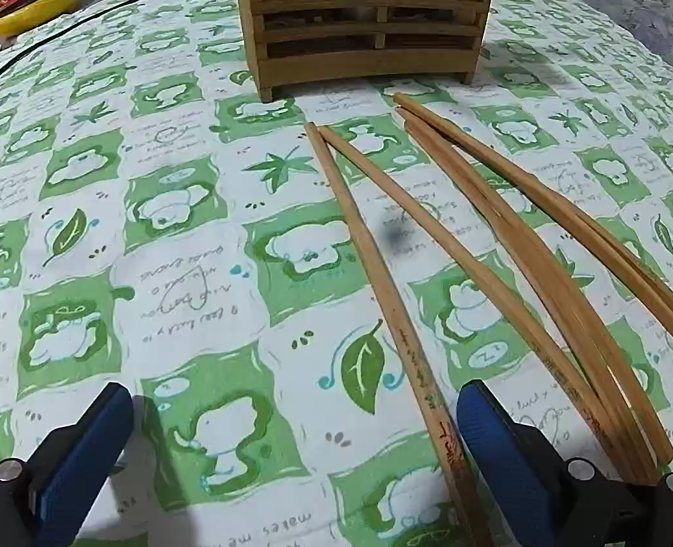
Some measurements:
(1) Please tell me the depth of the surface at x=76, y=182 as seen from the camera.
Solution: ~0.160 metres.
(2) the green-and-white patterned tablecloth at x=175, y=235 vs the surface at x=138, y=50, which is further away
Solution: The surface at x=138, y=50.
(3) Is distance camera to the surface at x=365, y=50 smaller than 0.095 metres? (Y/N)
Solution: N.
